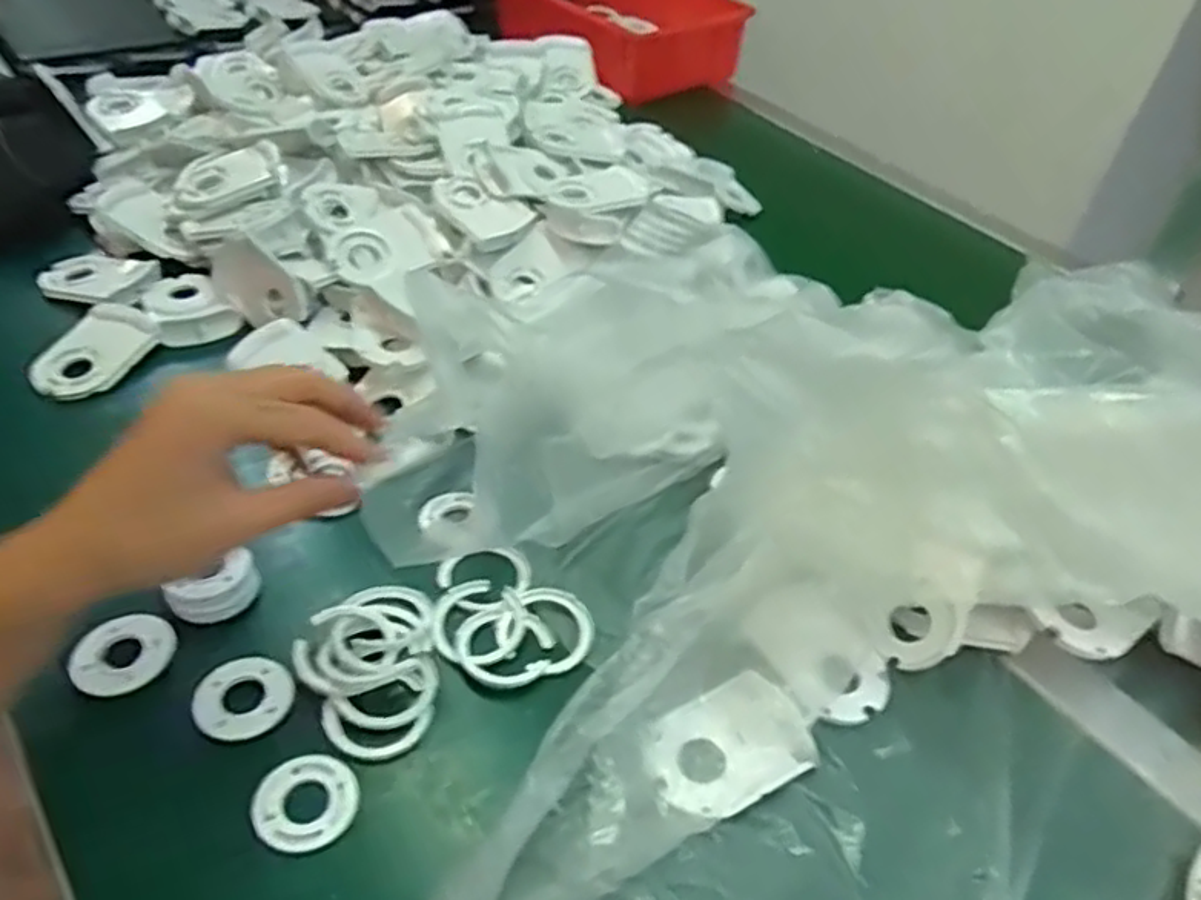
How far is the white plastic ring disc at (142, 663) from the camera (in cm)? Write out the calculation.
Endpoints: (70, 681), (174, 629)
True size ≈ 5.8 cm
Size in the image = √((174 - 70)² + (681 - 629)²) = 116 px
Focal length ≈ 890 px
Depth = focal length · true size / size in the image = 890 · 5.8 / 116 = 44.5 cm
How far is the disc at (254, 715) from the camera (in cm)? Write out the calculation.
Endpoints: (192, 699), (295, 699)
True size ≈ 5.0 cm
Size in the image = 295 - 192 = 103 px
Depth = focal length · true size / size in the image = 890 · 5.0 / 103 = 43.2 cm
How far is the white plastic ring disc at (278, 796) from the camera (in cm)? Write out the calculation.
Endpoints: (250, 805), (359, 805)
True size ≈ 5.0 cm
Size in the image = 359 - 250 = 109 px
Depth = focal length · true size / size in the image = 890 · 5.0 / 109 = 40.8 cm
